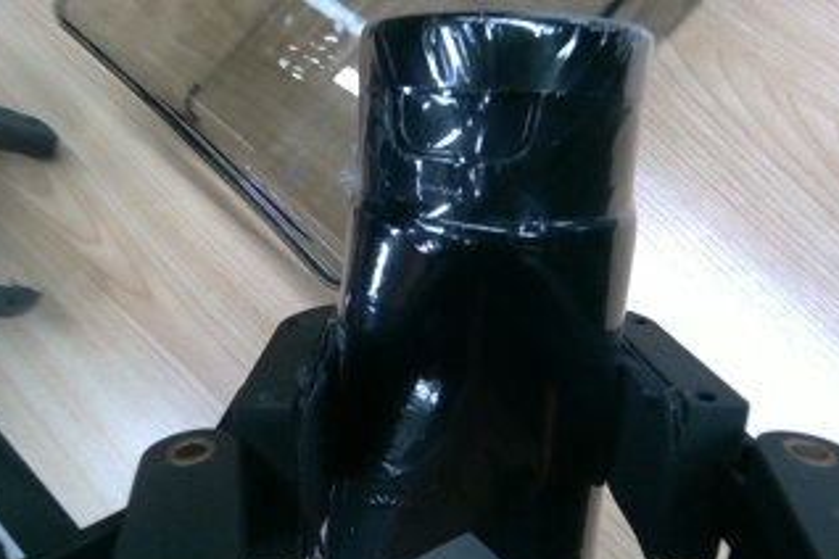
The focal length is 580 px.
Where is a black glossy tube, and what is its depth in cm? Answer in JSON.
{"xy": [486, 288], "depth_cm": 7.0}
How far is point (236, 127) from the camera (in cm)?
26.4
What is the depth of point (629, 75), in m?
0.068
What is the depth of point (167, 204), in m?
0.268
